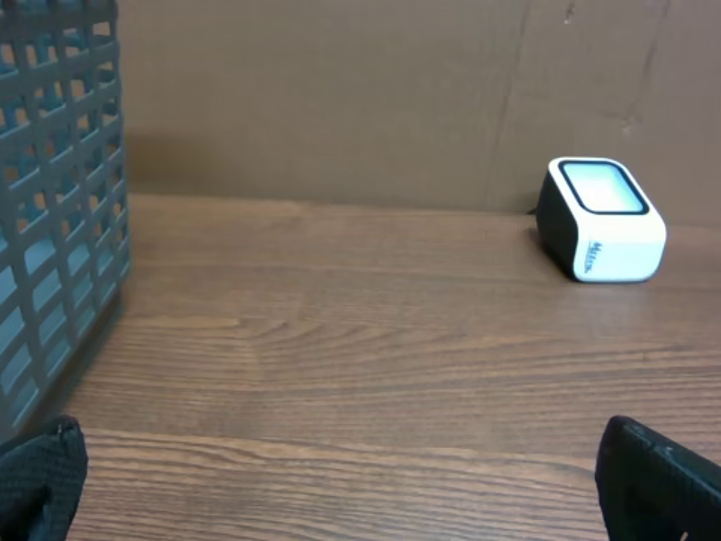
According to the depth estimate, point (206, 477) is 27.0 centimetres from the camera.
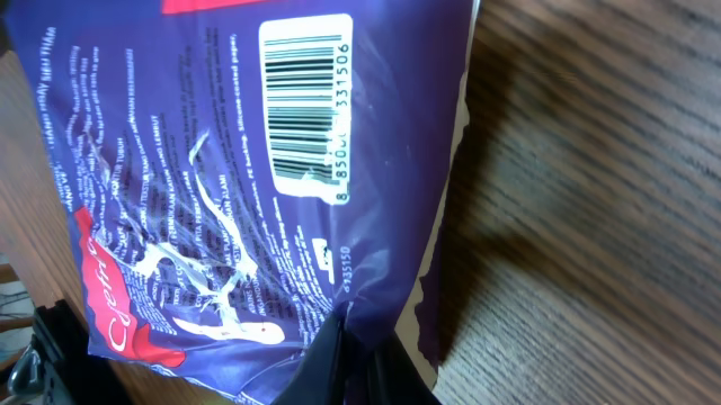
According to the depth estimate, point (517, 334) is 11.1 centimetres from the camera.
